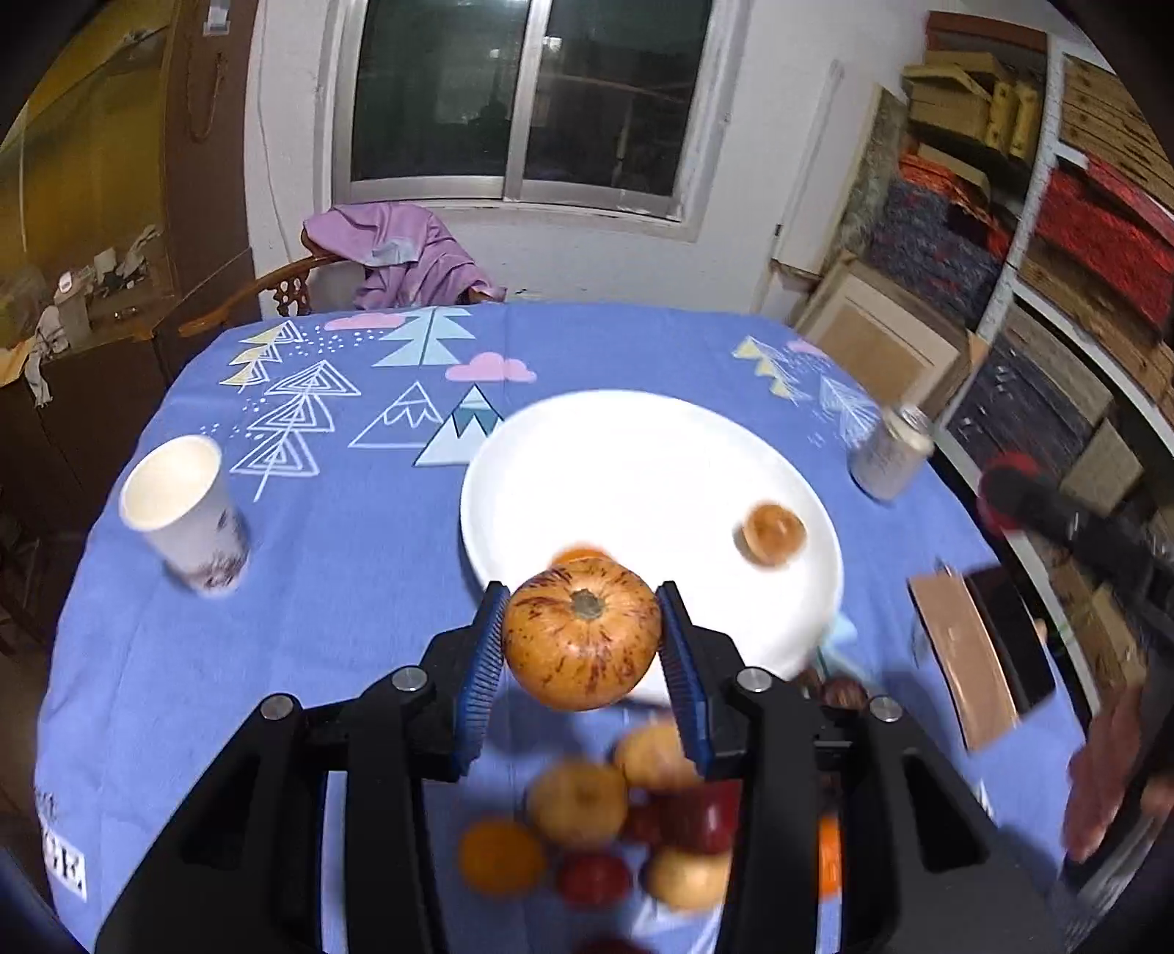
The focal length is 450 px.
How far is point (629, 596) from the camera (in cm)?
10.5
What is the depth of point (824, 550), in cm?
28.5
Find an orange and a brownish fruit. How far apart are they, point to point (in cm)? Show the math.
Orange: at (499, 856), depth ≈ 13.3 cm
Brownish fruit: at (580, 630), depth ≈ 9.6 cm
Gap in the image plane ≈ 12.1 cm
Depth gap = 13.3 - 9.6 = 3.7 cm
Distance = √(gap in the image plane² + depth gap²) = √(12.1² + 3.7²) = 12.7 cm
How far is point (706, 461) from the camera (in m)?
0.363
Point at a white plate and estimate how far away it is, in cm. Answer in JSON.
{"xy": [654, 481], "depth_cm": 34.3}
